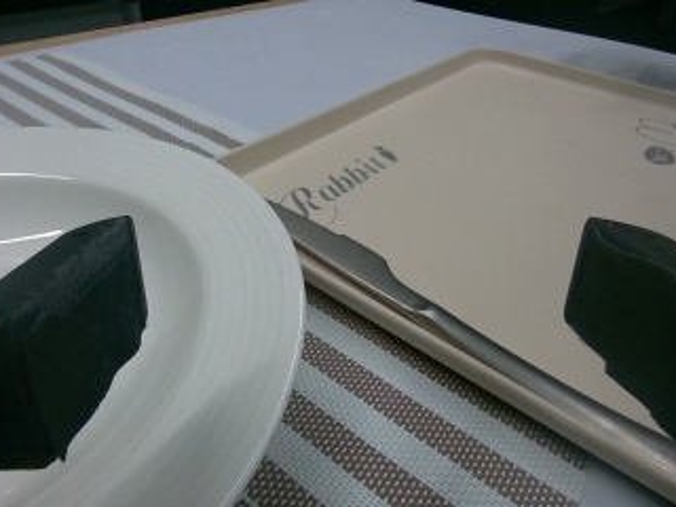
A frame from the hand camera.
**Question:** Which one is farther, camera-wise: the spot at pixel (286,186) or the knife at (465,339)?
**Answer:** The spot at pixel (286,186).

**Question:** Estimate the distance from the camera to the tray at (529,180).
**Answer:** 275 mm.

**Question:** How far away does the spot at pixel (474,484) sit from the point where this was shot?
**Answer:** 131 mm.

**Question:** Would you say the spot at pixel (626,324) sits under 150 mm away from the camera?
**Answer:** Yes.

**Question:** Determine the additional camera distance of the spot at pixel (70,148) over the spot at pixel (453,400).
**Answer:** 41 mm.

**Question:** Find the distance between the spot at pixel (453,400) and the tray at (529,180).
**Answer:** 170 mm.

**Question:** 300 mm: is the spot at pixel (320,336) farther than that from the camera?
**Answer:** No.

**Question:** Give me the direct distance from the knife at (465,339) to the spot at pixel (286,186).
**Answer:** 122 mm.

